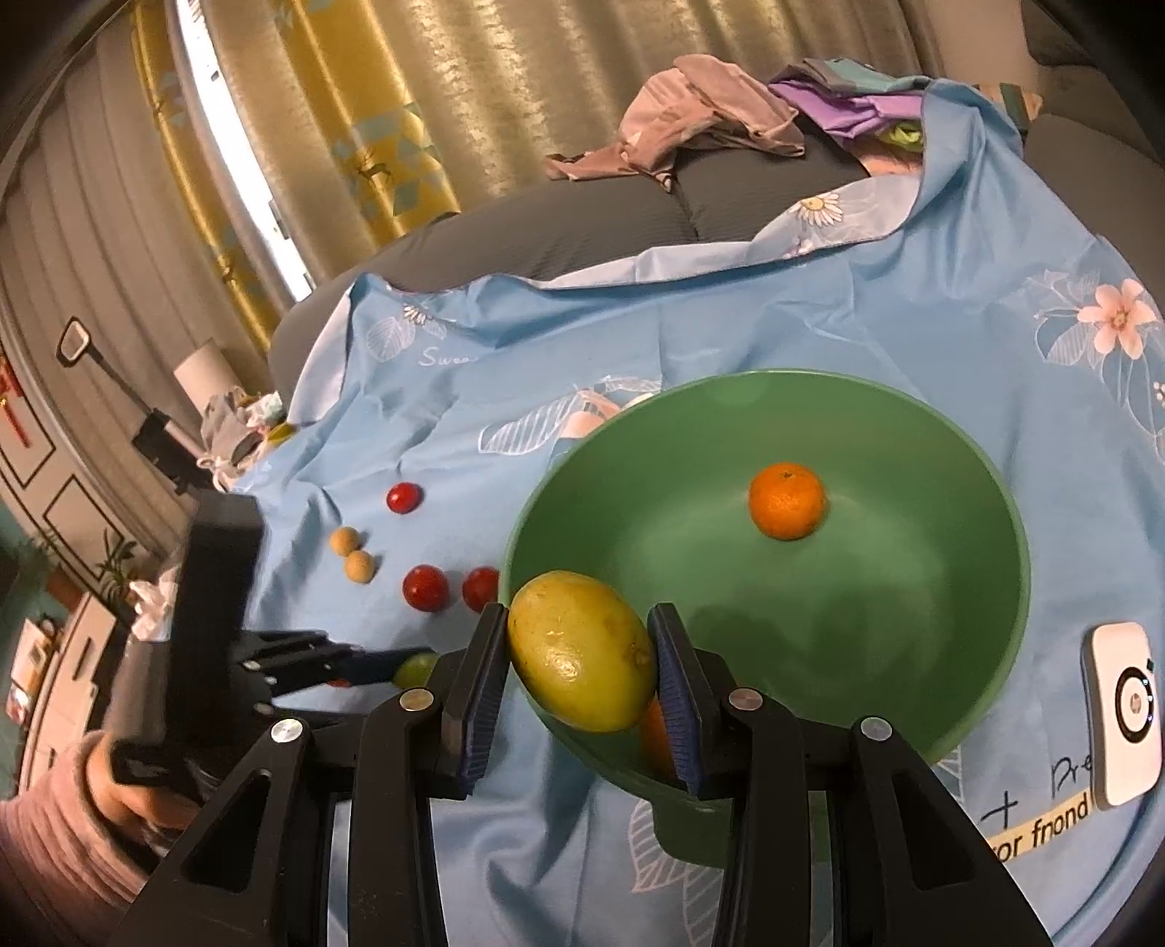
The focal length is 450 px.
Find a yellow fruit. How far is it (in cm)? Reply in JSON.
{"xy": [579, 659], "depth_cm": 9.5}
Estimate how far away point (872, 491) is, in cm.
20.0
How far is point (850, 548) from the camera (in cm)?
20.2
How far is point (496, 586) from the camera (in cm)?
25.1
